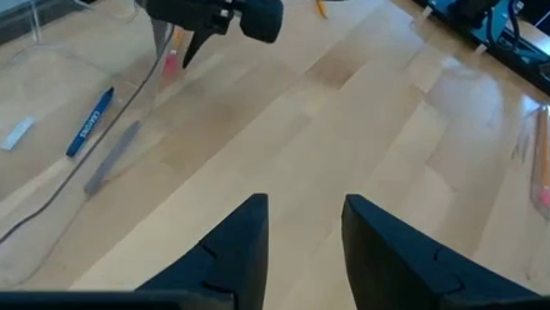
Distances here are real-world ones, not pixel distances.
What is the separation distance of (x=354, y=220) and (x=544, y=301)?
55 millimetres

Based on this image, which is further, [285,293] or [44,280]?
[285,293]

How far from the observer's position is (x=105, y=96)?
408 mm

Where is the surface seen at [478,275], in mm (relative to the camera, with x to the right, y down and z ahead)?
(32, 19, 65)

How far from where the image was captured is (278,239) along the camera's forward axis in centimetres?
38.6

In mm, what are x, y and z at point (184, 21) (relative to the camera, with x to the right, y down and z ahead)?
(-82, -121, 363)

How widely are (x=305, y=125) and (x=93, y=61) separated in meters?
0.244

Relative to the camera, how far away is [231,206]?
39.0 centimetres

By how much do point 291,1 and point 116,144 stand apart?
1.128 feet

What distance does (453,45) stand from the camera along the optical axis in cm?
65.5

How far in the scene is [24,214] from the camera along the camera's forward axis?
1.080 ft

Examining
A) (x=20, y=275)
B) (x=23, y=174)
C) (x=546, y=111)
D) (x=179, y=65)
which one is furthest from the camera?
(x=546, y=111)

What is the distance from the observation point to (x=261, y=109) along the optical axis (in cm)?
46.6

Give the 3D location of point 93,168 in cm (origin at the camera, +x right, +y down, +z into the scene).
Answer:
(-16.7, 1.2, 36.8)

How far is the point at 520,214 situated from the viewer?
500mm

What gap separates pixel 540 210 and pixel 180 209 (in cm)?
44.5

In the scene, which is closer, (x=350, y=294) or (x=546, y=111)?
(x=350, y=294)

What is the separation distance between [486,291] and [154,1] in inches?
14.07

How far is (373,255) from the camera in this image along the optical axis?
0.082m

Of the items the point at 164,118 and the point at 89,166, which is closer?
the point at 89,166

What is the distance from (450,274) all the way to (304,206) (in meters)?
0.350

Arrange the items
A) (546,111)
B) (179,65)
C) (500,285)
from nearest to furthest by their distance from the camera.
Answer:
(500,285), (179,65), (546,111)

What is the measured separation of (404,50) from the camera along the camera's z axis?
1.993ft
